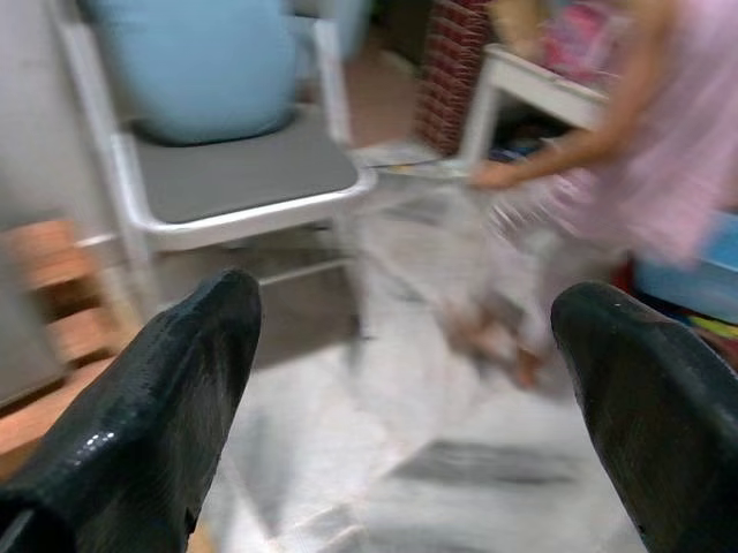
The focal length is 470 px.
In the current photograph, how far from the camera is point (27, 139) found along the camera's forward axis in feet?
2.853

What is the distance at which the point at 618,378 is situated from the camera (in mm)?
78

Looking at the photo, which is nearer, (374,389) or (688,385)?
(688,385)

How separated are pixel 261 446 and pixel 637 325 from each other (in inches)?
34.32

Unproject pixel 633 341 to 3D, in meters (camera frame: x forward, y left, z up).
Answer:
(0.074, -0.042, -0.011)

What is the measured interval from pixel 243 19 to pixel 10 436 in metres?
0.730

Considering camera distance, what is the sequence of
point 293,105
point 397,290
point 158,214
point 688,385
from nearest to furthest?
point 688,385 → point 158,214 → point 293,105 → point 397,290

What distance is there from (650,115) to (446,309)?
621mm

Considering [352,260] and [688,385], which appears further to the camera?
[352,260]

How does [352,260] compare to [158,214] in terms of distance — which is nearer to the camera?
[158,214]

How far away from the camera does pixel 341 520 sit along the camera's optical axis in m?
0.788

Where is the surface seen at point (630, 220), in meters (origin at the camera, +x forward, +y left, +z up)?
(0.760, -0.427, 0.085)

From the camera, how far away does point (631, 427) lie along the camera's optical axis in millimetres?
76

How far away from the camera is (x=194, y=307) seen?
0.250 feet

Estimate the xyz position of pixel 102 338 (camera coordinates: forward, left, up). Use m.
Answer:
(0.775, 0.448, -0.110)

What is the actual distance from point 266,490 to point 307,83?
78.4 cm

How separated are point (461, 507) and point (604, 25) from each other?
1.149 meters

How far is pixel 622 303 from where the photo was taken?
0.084 metres

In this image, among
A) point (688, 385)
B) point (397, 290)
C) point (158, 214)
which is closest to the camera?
point (688, 385)

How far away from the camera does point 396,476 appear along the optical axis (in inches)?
33.30

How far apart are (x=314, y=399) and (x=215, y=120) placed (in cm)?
55.7

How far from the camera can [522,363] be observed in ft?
3.345

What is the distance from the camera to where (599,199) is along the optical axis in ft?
2.522
